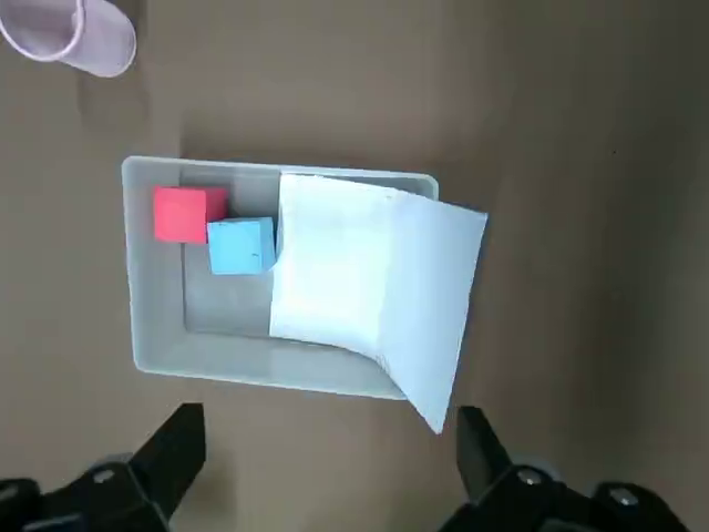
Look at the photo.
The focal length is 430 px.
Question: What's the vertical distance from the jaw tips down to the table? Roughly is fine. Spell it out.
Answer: thirty-nine centimetres

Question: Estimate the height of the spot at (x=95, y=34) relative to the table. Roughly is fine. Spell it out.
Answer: seven centimetres

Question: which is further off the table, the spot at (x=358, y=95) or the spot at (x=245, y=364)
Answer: the spot at (x=245, y=364)

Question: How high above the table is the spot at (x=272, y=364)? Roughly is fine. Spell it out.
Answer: six centimetres

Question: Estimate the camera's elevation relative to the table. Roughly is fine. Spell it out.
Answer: fifty-three centimetres

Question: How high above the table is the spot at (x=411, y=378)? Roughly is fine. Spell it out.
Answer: eleven centimetres

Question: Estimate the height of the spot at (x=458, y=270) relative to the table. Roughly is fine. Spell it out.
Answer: sixteen centimetres

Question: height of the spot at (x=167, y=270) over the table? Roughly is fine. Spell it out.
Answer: three centimetres

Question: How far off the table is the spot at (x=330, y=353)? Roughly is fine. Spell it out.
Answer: two centimetres

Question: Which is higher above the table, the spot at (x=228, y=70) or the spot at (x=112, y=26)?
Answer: the spot at (x=112, y=26)

